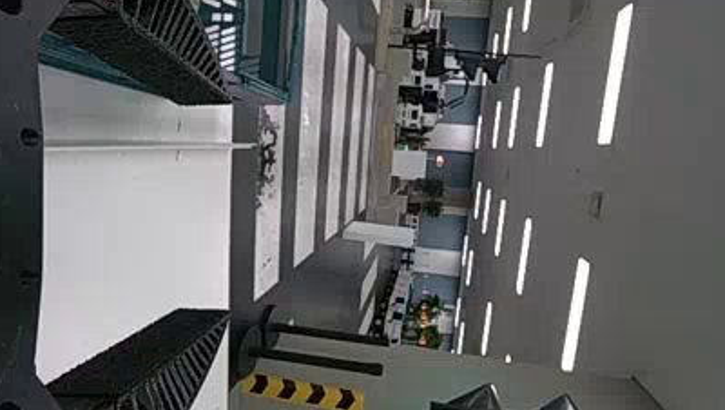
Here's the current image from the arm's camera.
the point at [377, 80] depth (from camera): 21.1 ft
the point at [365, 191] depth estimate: 21.1 ft
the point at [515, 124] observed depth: 26.1 ft
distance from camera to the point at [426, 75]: 31.0 ft
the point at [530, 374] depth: 9.2 ft
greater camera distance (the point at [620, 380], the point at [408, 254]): the point at [408, 254]
